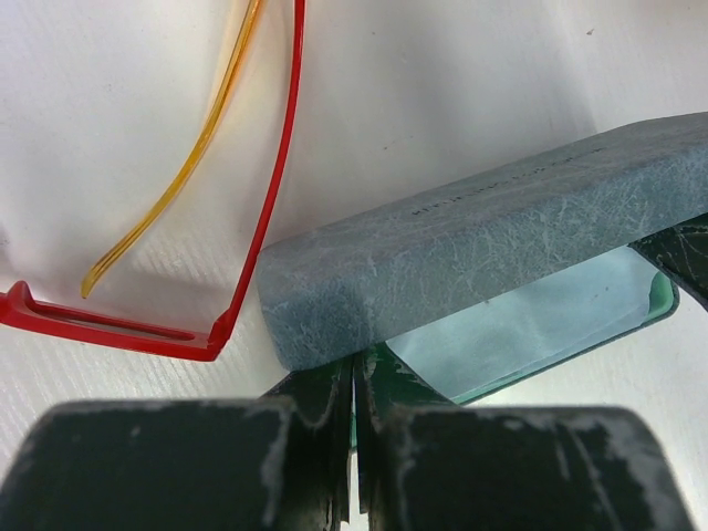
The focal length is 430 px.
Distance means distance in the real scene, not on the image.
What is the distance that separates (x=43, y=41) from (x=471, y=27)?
0.507ft

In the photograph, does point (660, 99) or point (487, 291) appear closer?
point (487, 291)

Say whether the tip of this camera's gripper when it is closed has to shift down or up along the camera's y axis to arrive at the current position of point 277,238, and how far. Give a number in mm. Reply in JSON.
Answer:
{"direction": "up", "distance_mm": 29}

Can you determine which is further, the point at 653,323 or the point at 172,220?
the point at 653,323

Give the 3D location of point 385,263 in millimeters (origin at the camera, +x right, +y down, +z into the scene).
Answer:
(5, 0, 95)

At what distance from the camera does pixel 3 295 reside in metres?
0.137

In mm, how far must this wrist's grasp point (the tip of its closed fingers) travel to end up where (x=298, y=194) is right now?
53

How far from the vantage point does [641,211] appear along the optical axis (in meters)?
0.101

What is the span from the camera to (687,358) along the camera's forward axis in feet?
0.688

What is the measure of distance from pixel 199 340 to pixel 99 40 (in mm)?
109

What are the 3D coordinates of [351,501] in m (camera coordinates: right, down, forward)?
(-0.002, 0.045, 0.082)

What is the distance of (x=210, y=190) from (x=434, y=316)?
0.333ft

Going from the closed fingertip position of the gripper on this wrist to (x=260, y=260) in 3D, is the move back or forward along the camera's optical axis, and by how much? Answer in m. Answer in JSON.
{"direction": "back", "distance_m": 0.018}

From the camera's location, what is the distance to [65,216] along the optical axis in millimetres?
148

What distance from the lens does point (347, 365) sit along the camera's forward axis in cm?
9.7

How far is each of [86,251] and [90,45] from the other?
7.0cm

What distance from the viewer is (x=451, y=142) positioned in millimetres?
176

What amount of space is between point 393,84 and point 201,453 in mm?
163

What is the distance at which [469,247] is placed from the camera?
9.6cm

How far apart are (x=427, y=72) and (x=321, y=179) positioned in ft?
0.199

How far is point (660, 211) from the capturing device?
0.336ft

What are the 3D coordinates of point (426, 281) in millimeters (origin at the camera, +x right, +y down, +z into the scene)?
(15, 4, 96)

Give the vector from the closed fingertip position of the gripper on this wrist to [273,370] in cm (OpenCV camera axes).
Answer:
(-3.2, 2.2, 1.9)

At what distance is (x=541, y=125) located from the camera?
183 mm

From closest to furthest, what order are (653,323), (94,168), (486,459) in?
(486,459) < (94,168) < (653,323)

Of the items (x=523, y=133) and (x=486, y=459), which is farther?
(x=523, y=133)

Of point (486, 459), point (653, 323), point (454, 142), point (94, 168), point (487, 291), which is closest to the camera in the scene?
point (486, 459)
